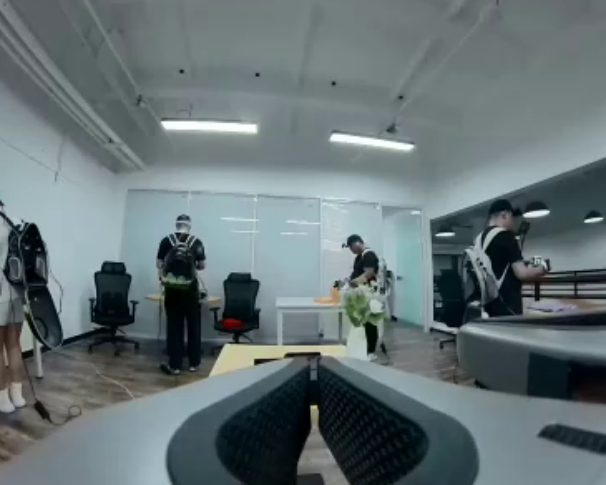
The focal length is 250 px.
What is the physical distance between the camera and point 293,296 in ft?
12.175

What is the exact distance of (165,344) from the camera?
9.965ft

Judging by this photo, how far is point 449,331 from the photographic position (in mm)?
3638

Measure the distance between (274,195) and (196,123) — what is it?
1.613 m

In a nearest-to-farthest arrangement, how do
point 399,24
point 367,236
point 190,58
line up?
1. point 399,24
2. point 190,58
3. point 367,236

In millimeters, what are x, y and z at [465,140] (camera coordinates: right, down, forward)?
(2610, -1651, 3416)

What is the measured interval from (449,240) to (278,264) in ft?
13.441

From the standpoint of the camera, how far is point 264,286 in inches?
144.12

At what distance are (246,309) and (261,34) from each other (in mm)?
3301

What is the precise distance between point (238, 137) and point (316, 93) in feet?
5.014

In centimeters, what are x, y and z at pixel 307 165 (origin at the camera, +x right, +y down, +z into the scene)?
(7.8, -128.9, 405.7)

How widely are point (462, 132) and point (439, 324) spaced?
3.308m

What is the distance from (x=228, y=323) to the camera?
281.9 centimetres

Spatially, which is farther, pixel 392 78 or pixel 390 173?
pixel 390 173

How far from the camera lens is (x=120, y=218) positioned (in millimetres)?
3408

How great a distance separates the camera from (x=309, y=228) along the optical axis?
3.912 m

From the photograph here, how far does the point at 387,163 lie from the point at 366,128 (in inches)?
31.42

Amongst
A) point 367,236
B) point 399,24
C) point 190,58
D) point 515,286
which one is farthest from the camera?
point 367,236

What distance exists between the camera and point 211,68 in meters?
2.747

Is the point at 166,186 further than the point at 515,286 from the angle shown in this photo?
Yes

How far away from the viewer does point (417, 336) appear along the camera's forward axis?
144.98 inches

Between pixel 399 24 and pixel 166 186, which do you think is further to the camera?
pixel 166 186

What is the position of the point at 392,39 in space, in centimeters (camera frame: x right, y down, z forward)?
(100.9, -234.1, 229.4)
